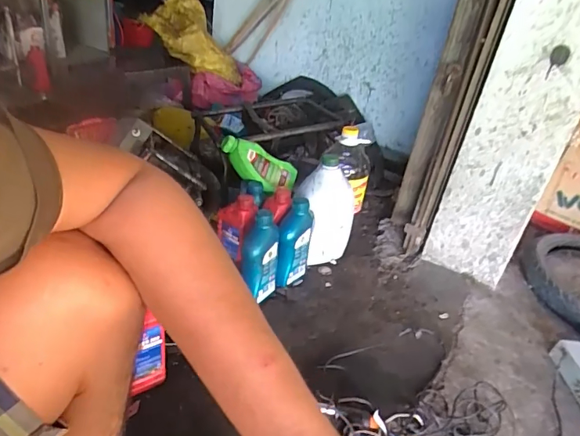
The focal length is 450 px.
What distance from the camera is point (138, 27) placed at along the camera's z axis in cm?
188.9

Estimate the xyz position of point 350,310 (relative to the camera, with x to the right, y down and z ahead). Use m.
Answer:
(0.148, 0.231, 1.125)

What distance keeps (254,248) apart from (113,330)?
2.385ft

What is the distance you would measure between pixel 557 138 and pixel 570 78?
13.4 centimetres

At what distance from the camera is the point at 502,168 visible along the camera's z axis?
115.4 centimetres

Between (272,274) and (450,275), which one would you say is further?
(450,275)

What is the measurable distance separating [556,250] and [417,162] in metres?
0.537

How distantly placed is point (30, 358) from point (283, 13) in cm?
189.3

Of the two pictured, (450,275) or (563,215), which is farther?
(563,215)

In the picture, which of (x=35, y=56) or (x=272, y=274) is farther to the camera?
(x=35, y=56)

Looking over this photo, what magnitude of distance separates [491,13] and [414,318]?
29.23 inches

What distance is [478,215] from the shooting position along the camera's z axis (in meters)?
1.232

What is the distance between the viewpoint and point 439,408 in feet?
2.974

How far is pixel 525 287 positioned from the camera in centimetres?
133.6

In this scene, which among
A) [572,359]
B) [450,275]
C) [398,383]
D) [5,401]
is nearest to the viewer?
[5,401]

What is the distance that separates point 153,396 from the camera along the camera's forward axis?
2.884 ft

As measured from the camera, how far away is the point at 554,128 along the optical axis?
1.069 meters

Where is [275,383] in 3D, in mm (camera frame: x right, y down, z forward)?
(-11, 112, 302)

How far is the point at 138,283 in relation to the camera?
35.0 cm

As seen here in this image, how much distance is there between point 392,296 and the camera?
119.4 centimetres

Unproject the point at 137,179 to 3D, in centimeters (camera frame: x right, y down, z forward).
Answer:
(-12.2, -3.1, 35.0)

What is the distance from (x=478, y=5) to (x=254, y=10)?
41.08 inches

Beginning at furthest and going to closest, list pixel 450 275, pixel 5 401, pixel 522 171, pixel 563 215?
pixel 563 215
pixel 450 275
pixel 522 171
pixel 5 401
